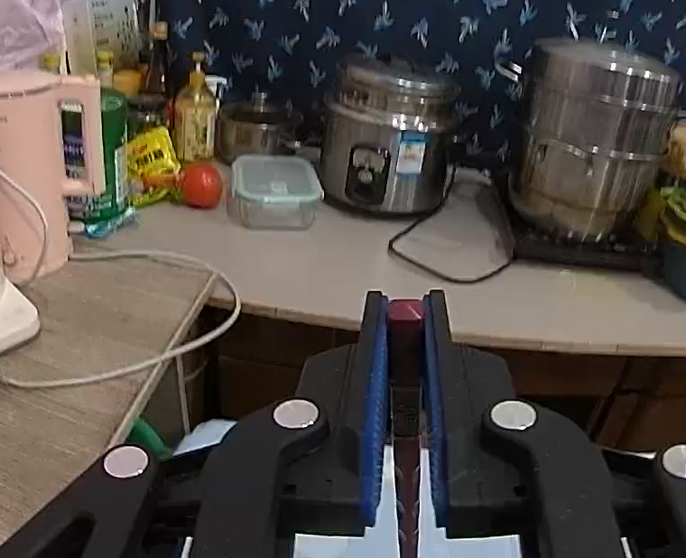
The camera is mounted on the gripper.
more distant: the surface at (286, 206) or the surface at (254, 488): surface at (286, 206)
closer to camera (the surface at (544, 281) vs the surface at (315, 130)): surface at (544, 281)
more distant of the surface at (366, 285) / the surface at (440, 224): surface at (440, 224)
the surface at (254, 488) / the surface at (544, 281) distance (centimeters): 85
the surface at (318, 208) camera distance (centimeters): 101
direct distance the surface at (286, 206)–the surface at (366, 285) (centimeters): 20
